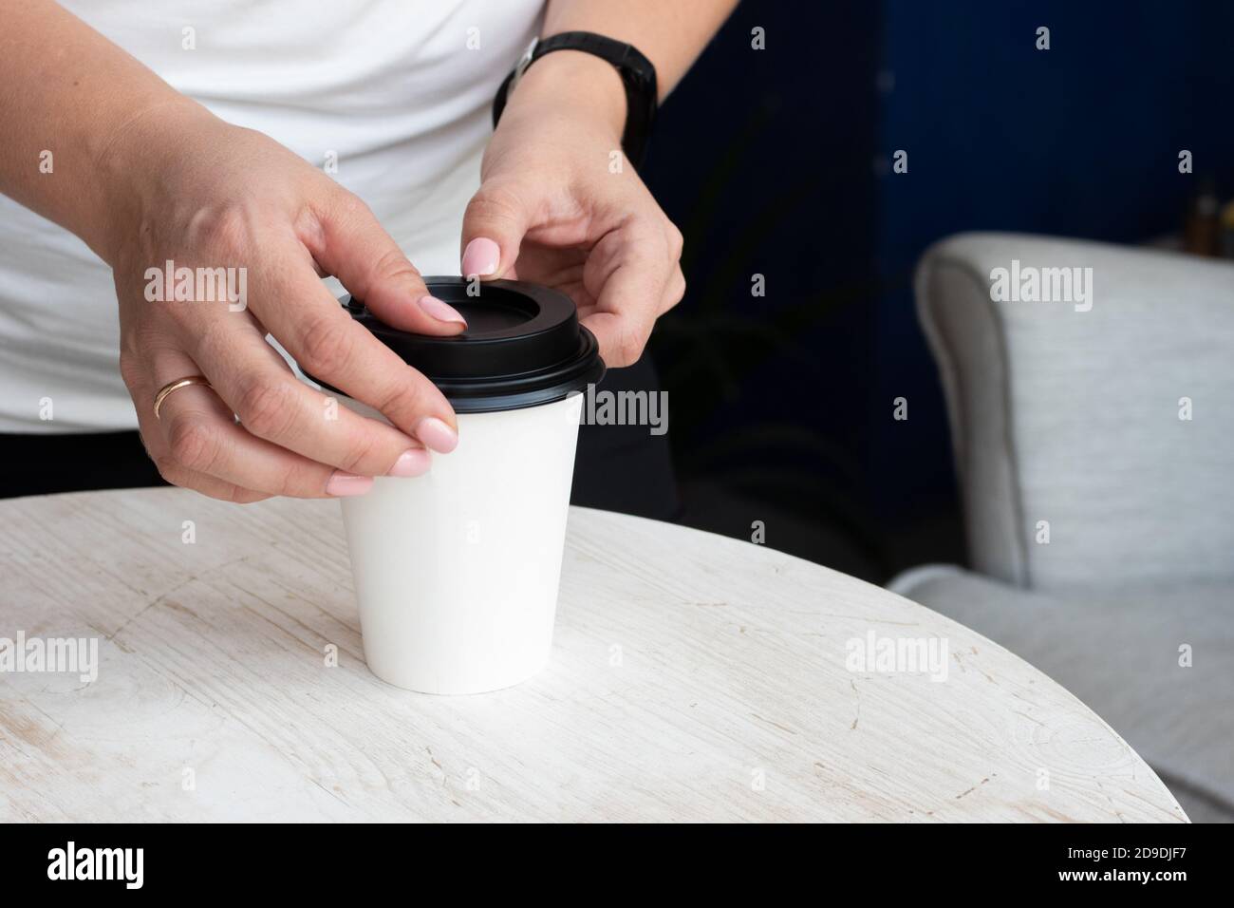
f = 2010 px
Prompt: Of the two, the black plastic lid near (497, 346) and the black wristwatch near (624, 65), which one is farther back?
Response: The black wristwatch lies farther out.

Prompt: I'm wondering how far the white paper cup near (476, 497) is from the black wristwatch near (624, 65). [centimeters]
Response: The distance is about 25.3 centimeters.

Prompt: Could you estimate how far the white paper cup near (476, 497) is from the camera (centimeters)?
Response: 59.1 centimeters from the camera.

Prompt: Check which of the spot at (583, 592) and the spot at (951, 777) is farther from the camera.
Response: The spot at (583, 592) lies farther out.

